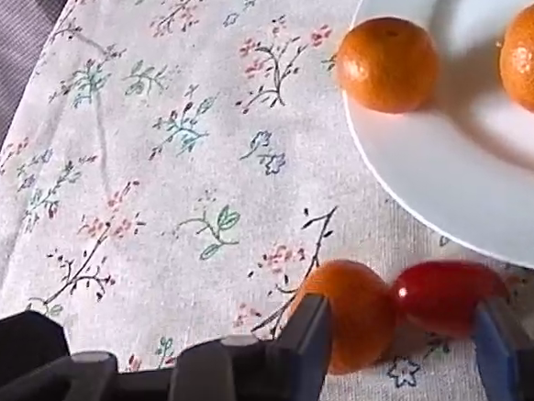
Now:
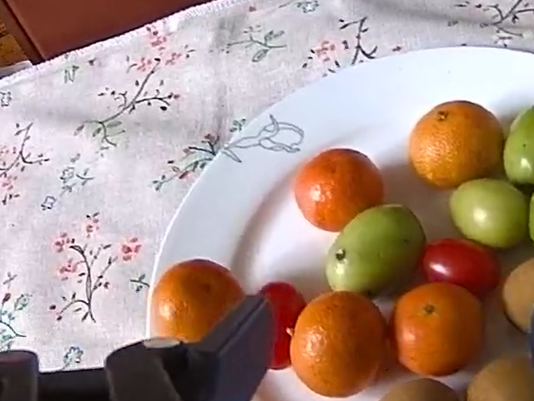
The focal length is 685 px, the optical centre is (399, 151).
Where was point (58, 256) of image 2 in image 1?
[243, 60]
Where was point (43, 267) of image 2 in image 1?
[227, 72]
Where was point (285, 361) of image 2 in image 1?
[495, 82]
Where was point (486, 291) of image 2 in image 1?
out of view
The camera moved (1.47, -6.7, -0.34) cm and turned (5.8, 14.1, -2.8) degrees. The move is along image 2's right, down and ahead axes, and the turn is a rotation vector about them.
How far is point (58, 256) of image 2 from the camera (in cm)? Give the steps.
Match in image 1: (243, 60)
Lens distortion: too large to triangulate
Estimated depth ≈ 29.0 cm
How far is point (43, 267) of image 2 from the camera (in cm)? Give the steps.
Match in image 1: (227, 72)
Lens distortion: too large to triangulate
Estimated depth ≈ 28.6 cm
